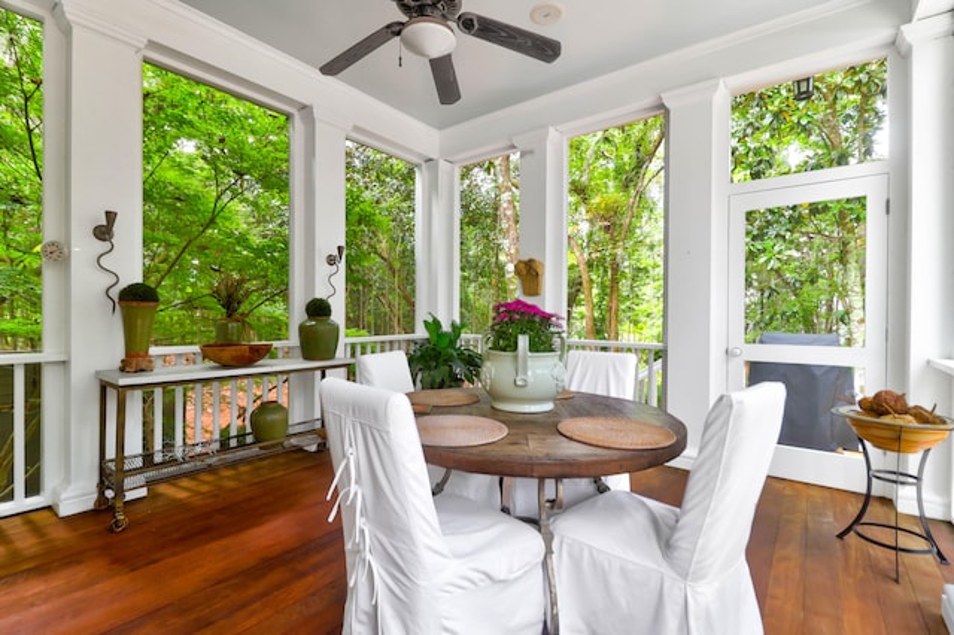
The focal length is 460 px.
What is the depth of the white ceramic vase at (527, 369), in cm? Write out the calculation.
Opposite edges: (480, 373), (565, 373)
Physical size ≈ 31.7 cm
Size in the image = 565 − 480 = 85 px
Depth = focal length × physical size ÷ size in the image = 460 × 31.7 ÷ 85 = 171.6 cm
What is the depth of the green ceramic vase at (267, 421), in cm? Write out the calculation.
Opposite edges: (270, 400), (270, 442)
Physical size ≈ 27.1 cm
Size in the image = 442 − 400 = 42 px
Depth = focal length × physical size ÷ size in the image = 460 × 27.1 ÷ 42 = 296.8 cm
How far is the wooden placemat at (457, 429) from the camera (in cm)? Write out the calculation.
Opposite edges: (417, 430), (508, 430)
Physical size ≈ 29.5 cm
Size in the image = 508 − 417 = 91 px
Depth = focal length × physical size ÷ size in the image = 460 × 29.5 ÷ 91 = 149.1 cm
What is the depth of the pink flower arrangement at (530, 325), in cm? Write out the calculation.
Opposite edges: (489, 326), (563, 326)
Physical size ≈ 27.7 cm
Size in the image = 563 − 489 = 74 px
Depth = focal length × physical size ÷ size in the image = 460 × 27.7 ÷ 74 = 172.2 cm
